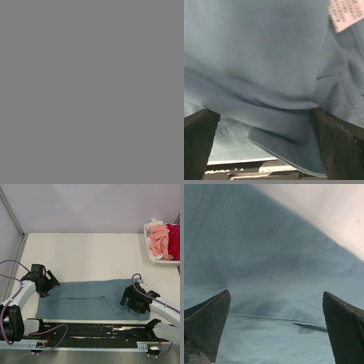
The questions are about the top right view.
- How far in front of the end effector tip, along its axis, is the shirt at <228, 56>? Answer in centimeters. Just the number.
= 1.5
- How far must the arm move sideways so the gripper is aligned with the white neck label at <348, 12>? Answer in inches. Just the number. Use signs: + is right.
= +2.1
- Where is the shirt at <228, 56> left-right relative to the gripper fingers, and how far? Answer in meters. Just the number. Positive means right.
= -0.028
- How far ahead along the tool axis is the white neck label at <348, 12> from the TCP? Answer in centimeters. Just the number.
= 2.2
